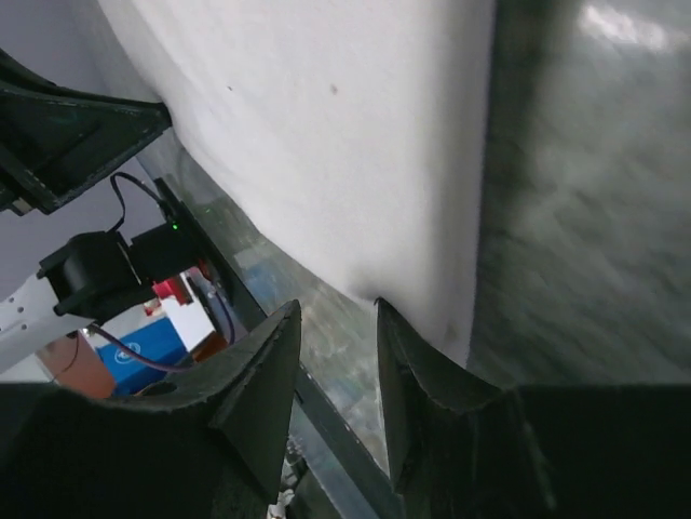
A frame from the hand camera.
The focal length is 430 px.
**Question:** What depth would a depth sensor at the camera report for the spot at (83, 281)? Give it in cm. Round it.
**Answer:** Somewhere near 43 centimeters.

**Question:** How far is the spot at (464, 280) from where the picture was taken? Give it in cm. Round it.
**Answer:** That's 10 centimeters.

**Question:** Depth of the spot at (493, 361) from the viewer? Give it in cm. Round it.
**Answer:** 12 centimeters, roughly.

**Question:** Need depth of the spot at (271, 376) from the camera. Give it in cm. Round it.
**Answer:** Its depth is about 10 centimeters.

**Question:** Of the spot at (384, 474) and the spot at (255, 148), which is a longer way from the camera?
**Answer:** It's the spot at (384, 474).

